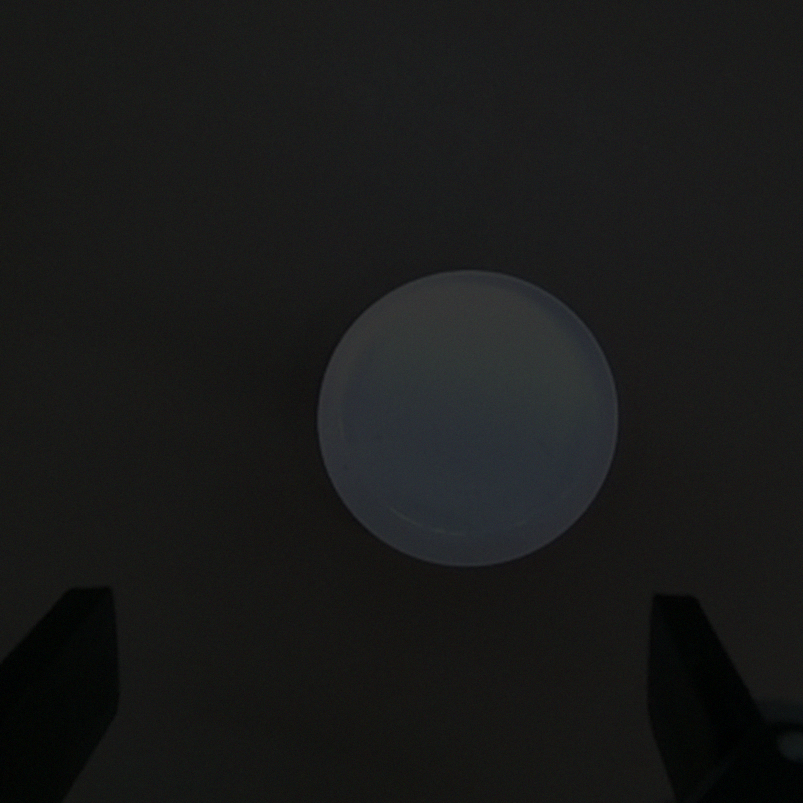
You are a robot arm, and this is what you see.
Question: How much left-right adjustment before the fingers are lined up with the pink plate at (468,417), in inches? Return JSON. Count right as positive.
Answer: {"right_in": 1.0}

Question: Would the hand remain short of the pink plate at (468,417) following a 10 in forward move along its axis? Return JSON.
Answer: {"answer": true}

